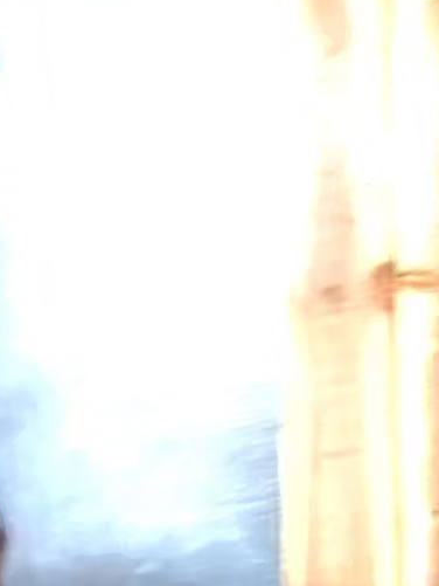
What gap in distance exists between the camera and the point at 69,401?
51.6cm

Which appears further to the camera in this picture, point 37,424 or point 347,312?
point 37,424

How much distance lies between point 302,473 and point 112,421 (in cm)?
12.5

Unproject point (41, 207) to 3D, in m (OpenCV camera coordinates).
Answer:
(-0.100, -0.048, 0.515)

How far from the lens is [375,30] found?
0.46 metres

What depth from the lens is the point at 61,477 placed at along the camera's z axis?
510mm

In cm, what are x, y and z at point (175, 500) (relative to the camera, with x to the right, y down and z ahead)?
(-2.5, 12.3, 51.4)

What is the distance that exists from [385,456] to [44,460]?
0.20 meters

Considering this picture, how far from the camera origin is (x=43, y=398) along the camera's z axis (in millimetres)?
513

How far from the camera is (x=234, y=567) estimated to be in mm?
506

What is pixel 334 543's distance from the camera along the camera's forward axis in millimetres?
454

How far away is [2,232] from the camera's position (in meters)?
0.51

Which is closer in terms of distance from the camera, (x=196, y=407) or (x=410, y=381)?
(x=410, y=381)

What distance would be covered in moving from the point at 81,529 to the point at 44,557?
24 millimetres

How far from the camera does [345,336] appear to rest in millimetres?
450

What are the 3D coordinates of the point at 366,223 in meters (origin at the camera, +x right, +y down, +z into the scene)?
(0.077, -0.036, 0.452)

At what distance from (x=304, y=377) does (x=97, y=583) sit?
17.4cm

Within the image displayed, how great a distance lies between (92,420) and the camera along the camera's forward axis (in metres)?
0.52

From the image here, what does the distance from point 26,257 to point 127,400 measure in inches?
3.94

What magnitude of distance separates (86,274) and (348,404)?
17.3 centimetres
